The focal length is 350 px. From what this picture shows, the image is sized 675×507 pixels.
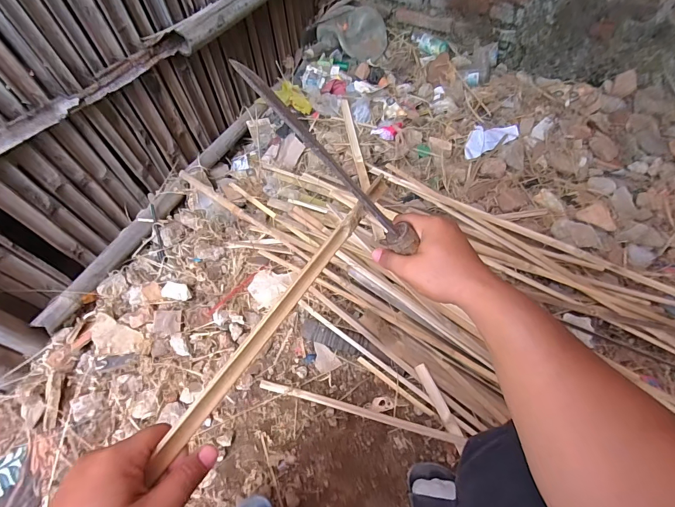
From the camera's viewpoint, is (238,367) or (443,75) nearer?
(238,367)

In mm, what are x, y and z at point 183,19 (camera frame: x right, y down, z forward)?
(-361, -551, 837)

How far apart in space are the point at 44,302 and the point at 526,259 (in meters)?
1.055

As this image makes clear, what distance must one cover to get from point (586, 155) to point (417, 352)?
30.55 inches

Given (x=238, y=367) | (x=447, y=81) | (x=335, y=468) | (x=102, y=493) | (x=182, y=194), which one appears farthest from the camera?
(x=447, y=81)

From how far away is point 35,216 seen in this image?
70.9 centimetres

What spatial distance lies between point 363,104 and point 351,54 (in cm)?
30.0

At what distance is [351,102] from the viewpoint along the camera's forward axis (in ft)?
3.728

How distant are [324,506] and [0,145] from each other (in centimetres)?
84.2

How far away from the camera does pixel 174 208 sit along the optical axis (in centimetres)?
92.3

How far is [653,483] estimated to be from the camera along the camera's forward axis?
0.219 meters

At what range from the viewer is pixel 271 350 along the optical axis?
79.7cm

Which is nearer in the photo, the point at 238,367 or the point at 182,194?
the point at 238,367

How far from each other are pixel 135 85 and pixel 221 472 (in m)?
0.829

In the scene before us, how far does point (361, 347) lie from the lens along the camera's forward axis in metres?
0.756

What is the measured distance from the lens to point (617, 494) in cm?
22.9

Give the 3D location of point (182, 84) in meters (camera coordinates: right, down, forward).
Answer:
(-0.391, -0.429, 0.903)

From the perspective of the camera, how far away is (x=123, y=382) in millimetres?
725

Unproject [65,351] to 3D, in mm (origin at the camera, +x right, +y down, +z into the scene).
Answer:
(-553, 199, 737)

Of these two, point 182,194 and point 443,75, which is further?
point 443,75

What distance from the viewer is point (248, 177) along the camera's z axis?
1038mm

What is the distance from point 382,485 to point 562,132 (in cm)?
104.9

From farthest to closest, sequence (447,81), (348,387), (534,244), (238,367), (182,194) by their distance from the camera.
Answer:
(447,81)
(182,194)
(534,244)
(348,387)
(238,367)
